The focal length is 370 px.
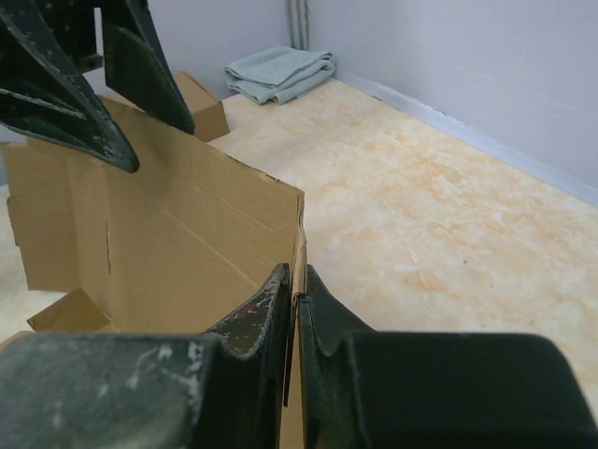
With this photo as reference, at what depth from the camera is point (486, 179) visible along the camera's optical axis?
507 mm

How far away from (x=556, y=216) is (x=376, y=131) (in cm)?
29.3

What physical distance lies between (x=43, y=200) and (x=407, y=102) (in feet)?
1.917

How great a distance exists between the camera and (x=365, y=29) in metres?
0.685

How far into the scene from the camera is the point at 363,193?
1.676 feet

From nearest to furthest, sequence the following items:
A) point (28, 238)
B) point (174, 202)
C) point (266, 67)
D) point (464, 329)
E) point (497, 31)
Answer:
point (174, 202)
point (464, 329)
point (28, 238)
point (497, 31)
point (266, 67)

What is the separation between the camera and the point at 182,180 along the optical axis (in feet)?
0.752

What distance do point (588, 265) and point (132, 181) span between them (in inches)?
18.31

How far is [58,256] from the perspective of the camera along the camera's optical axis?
0.402 metres

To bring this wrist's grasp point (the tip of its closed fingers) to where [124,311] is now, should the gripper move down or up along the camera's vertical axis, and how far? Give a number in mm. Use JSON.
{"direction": "down", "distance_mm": 62}

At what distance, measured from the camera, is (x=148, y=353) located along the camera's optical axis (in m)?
0.033

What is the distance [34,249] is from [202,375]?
455mm

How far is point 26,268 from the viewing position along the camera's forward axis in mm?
401

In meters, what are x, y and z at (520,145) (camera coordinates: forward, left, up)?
(0.535, -0.328, 0.121)

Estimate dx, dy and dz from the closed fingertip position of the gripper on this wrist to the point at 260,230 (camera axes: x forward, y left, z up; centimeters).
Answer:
(3.9, 1.6, 1.9)

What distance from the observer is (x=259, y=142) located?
62.6cm

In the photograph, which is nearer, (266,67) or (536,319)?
(536,319)

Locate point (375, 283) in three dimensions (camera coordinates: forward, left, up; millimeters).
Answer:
(404, -84, -62)

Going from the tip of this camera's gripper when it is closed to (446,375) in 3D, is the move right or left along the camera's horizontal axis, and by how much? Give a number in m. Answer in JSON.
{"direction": "right", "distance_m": 0.017}

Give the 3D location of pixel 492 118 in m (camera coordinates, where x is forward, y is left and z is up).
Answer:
(0.554, -0.296, 0.166)

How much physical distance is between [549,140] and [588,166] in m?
0.057

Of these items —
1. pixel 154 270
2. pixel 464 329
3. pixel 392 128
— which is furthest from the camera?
pixel 392 128

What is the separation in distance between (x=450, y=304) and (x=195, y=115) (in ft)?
1.563

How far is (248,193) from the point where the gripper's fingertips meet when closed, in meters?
0.059

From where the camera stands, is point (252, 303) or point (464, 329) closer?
point (252, 303)

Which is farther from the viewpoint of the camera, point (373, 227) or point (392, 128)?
point (392, 128)

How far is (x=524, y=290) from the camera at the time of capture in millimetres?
381
